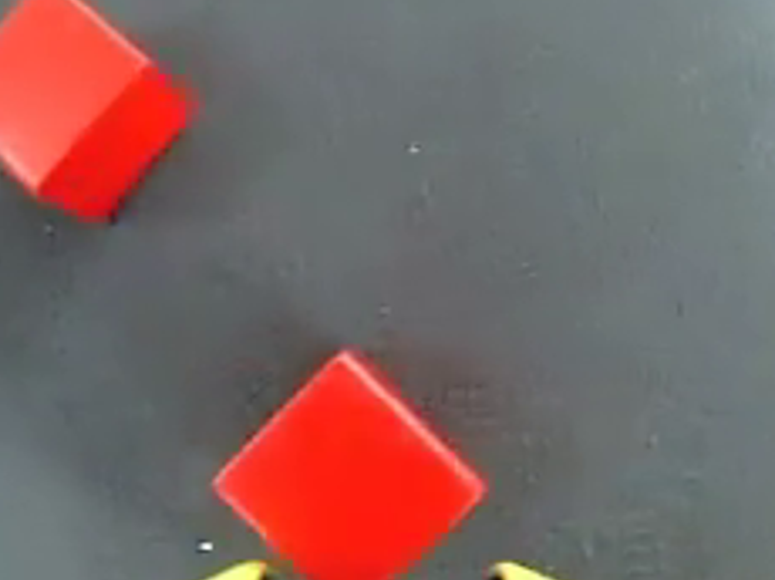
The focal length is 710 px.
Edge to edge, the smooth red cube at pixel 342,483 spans 3.0 centimeters.
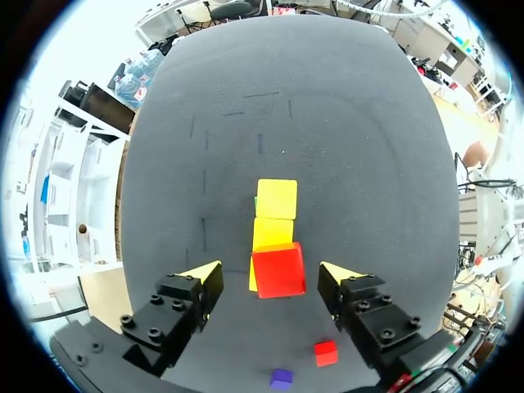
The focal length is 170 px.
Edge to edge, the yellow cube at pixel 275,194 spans 3.0 centimeters.
